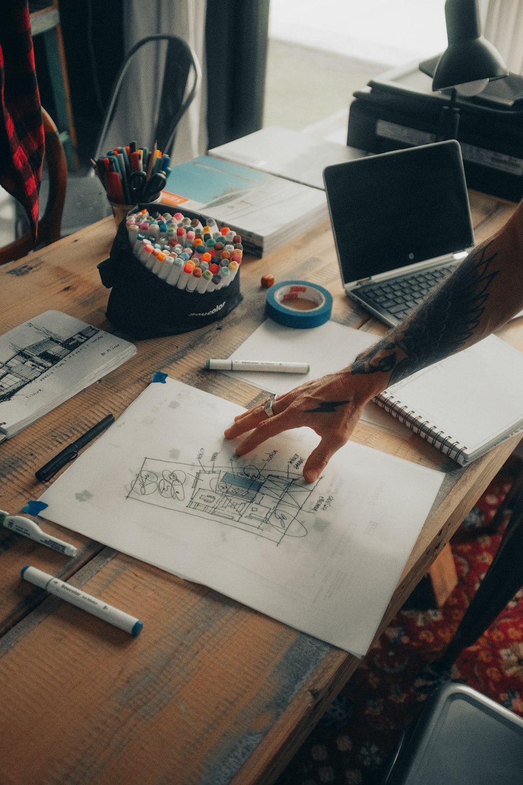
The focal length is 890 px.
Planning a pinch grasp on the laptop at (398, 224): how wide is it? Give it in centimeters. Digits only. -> 29.4
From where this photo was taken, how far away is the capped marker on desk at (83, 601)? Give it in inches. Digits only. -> 39.6
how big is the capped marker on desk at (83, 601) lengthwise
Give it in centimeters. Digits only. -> 15.0
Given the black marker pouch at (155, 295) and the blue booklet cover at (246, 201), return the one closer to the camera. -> black marker pouch
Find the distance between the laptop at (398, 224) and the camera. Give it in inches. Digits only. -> 58.8
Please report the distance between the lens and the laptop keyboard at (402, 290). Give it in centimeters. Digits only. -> 148.1
